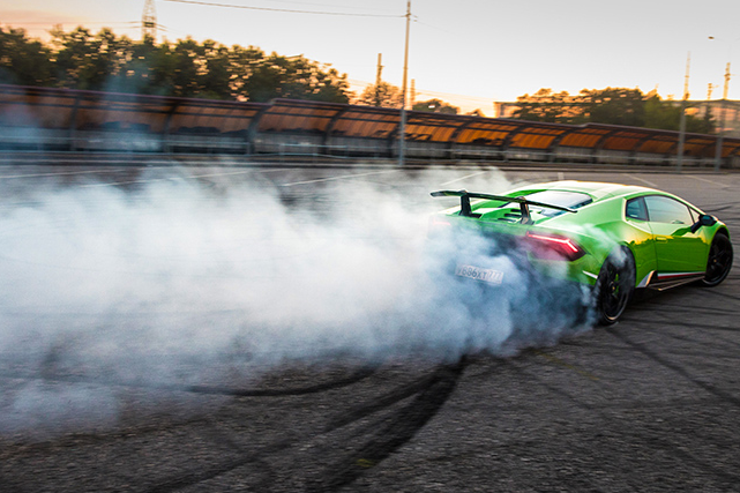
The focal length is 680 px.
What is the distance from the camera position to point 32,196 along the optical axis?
12.9 m

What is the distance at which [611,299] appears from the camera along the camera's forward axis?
5887mm

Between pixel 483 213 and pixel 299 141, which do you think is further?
pixel 299 141

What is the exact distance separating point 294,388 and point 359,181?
1527 cm

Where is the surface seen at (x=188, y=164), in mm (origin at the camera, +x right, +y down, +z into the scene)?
(-5597, -2527, 21345)

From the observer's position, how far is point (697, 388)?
432 centimetres

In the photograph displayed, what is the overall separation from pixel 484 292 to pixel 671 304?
223 cm

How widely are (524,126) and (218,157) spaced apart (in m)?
17.2

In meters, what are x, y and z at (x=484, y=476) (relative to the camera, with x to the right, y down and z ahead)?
(0.52, 1.05, 3.05)

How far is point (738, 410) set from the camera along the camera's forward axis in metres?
3.94

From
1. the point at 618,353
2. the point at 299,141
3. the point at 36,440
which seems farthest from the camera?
the point at 299,141

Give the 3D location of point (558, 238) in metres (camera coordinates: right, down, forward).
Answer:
(1.57, -0.07, 5.61)

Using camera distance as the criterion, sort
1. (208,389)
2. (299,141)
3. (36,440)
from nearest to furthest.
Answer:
(36,440), (208,389), (299,141)

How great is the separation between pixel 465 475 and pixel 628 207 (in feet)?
13.9

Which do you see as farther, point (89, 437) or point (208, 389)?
point (208, 389)

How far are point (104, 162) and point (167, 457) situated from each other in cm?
1894

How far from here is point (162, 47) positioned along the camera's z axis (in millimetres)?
66371

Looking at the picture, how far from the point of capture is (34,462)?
123 inches

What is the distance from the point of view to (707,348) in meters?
5.30

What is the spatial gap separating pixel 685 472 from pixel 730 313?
13.0 feet

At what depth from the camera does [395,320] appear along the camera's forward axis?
5681 mm

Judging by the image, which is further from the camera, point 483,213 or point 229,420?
point 483,213

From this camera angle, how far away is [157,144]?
2652 centimetres
